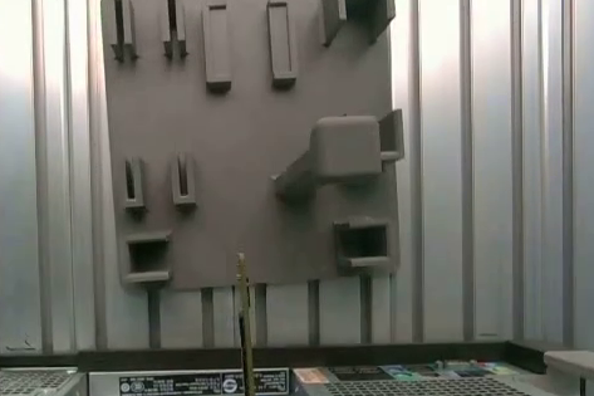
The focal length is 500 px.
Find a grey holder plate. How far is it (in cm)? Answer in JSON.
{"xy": [224, 74], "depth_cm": 34.9}
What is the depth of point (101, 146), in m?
0.363
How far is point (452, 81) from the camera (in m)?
0.372
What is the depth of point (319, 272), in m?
0.366
